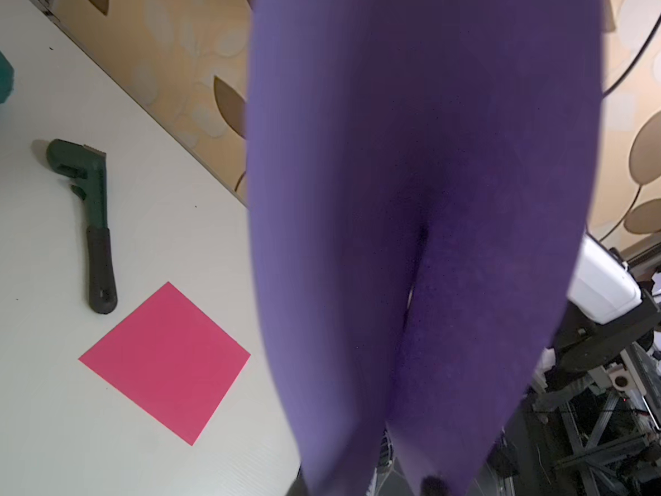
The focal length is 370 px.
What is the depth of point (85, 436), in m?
0.355
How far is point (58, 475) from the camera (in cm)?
32.8
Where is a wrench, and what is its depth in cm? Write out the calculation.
Pixel: (90, 229)
Endpoints: (71, 142), (117, 300)
Size in pixels = √((117 - 71)² + (300 - 142)²) = 165 px
Actual size ≈ 20.9 cm
Distance = focal length × actual size / size in pixels = 370 × 20.9 / 165 = 46.9 cm
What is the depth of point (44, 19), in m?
0.569
